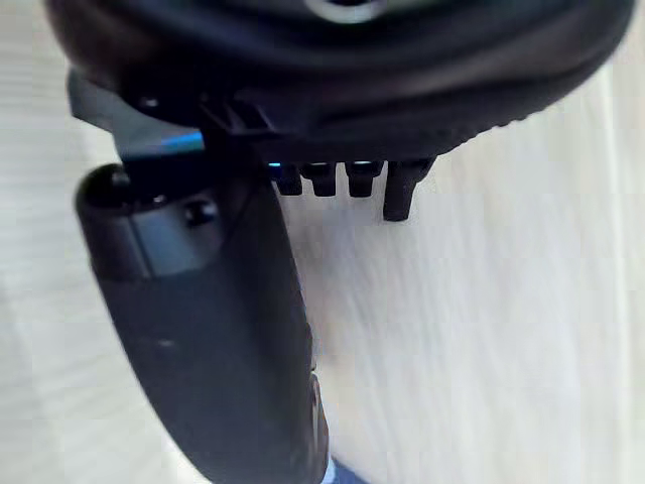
### Between the point at (404, 101) and the point at (625, 460), how much farther out is the latter?
A: 8.0cm
B: 5.5cm
A

### Is the point at (369, 240) farther from the camera than the point at (550, 158), or is it the other way around?
A: the point at (550, 158)
B: the point at (369, 240)
B

### Which object lies further away from the lens, the point at (607, 446) or the point at (231, 468)?
A: the point at (231, 468)
B: the point at (607, 446)
B

### How much distance separates the camera from the point at (18, 99)?
A: 27.2cm
B: 40.2cm
A

